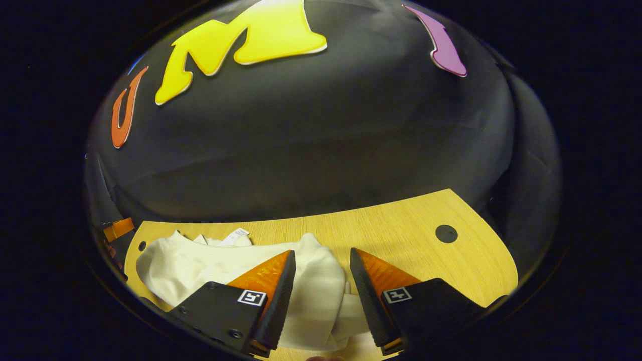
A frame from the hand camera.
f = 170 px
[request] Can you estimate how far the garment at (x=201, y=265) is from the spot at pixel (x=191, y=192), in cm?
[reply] 19.8cm
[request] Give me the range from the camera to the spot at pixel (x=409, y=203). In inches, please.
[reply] 13.6in
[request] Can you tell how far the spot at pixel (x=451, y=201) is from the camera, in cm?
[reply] 32.0cm
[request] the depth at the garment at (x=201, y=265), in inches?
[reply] 8.6in
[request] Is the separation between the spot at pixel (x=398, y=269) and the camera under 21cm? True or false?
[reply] True
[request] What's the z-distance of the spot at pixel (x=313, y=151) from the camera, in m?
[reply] 0.274m
